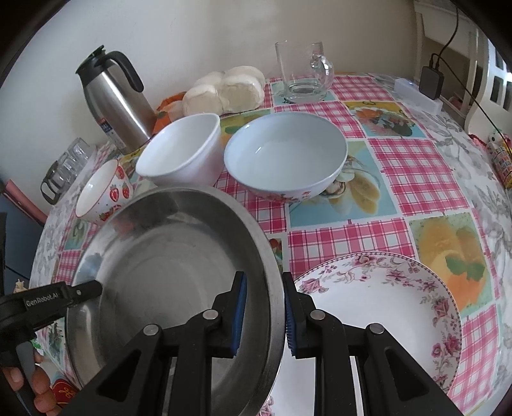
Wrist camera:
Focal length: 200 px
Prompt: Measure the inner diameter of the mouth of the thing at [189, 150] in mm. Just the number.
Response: 107

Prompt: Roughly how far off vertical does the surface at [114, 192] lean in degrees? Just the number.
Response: 12

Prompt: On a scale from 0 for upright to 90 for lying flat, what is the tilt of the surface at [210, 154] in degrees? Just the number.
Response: 12

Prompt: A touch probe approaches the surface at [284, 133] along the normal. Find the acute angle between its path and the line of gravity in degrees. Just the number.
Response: 44

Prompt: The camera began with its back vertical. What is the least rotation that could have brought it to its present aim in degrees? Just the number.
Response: 54

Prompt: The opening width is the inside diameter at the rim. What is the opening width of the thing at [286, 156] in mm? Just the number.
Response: 107

